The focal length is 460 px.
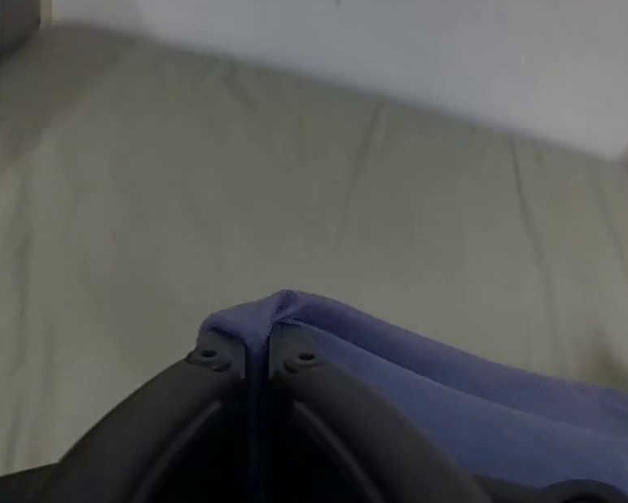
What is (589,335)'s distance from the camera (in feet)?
1.80

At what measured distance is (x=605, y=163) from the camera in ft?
3.13

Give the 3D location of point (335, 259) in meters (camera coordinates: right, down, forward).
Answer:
(0.025, 0.010, 0.536)

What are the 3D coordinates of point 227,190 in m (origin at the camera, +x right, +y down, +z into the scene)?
(-0.107, -0.075, 0.568)

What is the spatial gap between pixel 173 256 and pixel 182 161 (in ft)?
0.55

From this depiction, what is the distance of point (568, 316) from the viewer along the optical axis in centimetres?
56.2

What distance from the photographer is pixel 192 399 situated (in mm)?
86

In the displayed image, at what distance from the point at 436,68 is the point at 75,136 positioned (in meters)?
0.69

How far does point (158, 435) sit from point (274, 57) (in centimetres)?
89.5

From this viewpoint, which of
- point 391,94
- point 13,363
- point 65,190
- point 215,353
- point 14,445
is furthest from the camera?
point 391,94

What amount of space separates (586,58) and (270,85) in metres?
0.67

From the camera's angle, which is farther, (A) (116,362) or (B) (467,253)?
(B) (467,253)

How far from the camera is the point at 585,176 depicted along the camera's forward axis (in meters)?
0.87

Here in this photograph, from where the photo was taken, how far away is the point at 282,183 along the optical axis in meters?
0.60

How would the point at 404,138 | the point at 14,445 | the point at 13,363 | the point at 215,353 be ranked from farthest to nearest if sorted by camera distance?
the point at 404,138, the point at 13,363, the point at 14,445, the point at 215,353

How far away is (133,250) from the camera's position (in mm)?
460

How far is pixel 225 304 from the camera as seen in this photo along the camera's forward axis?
0.45 m

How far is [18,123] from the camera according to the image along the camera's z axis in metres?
0.54

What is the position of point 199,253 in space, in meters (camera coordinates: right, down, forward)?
(-0.120, 0.004, 0.485)

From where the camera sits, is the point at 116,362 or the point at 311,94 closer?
the point at 116,362

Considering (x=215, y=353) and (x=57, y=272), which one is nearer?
(x=215, y=353)

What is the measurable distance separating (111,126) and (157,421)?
60.6cm

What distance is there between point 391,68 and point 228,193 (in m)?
0.50
